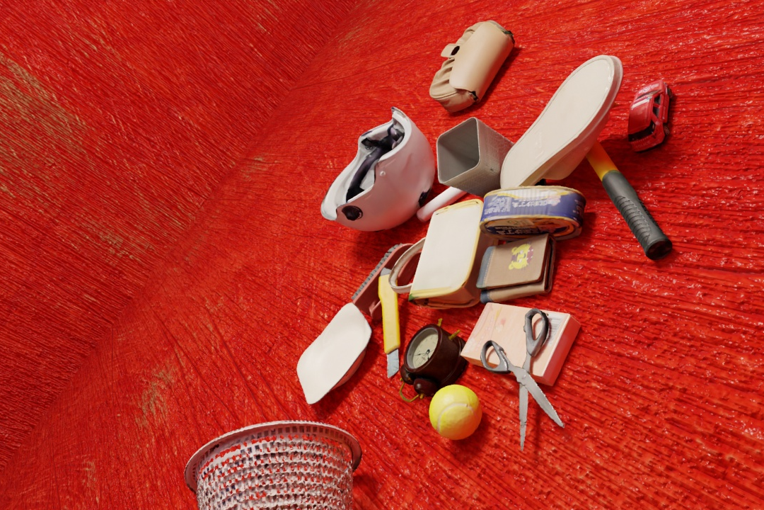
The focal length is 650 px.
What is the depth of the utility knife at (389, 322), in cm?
103.7
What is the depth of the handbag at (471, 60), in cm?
137.5
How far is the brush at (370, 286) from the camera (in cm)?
110.9
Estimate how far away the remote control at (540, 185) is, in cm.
96.9
